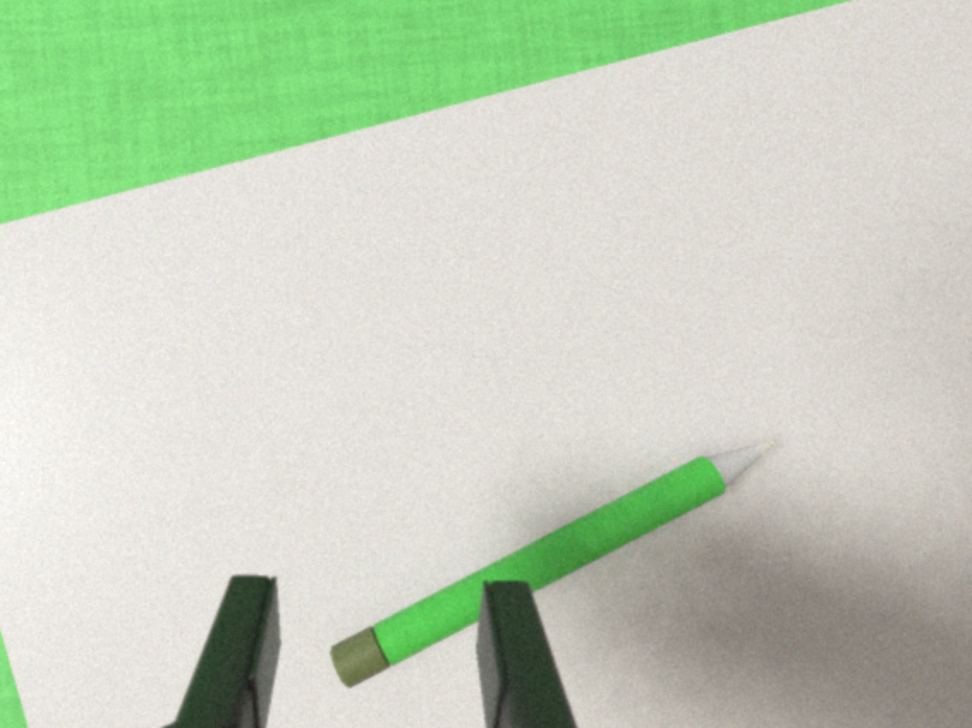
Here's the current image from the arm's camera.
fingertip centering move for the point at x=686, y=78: right: 9.2 cm, then up: 7.3 cm
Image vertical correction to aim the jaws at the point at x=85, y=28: up
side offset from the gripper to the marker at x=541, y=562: right: 4.4 cm
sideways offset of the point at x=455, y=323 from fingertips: right: 2.1 cm
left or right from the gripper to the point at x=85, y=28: left
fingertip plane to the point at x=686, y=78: 14.8 cm
